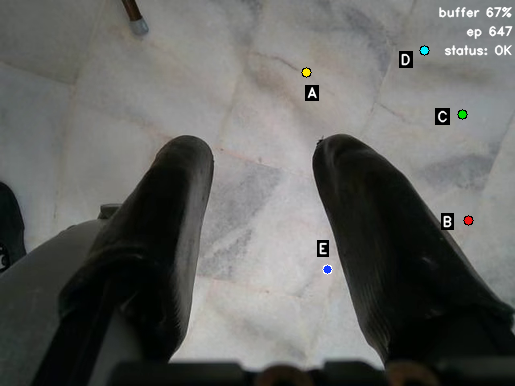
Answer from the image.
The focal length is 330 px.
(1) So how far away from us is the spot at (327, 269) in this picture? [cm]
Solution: around 68.9cm
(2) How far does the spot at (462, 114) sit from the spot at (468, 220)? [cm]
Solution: around 24.3cm
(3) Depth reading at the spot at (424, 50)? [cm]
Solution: around 68.6cm
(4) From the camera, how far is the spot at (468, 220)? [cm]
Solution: around 74.0cm
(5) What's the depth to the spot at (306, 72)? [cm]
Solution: around 64.7cm
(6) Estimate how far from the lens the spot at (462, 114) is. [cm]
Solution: around 71.5cm
